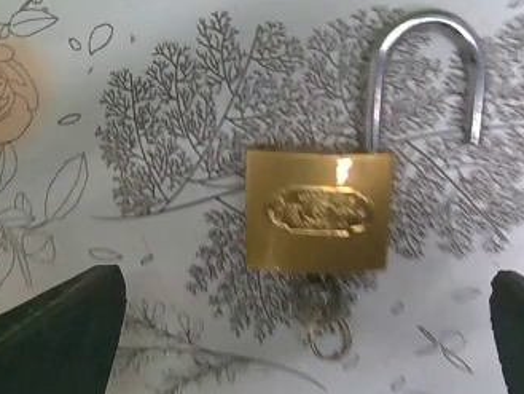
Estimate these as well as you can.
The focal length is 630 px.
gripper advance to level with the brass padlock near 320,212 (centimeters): 2
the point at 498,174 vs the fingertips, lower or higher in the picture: higher
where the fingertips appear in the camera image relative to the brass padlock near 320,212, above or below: below
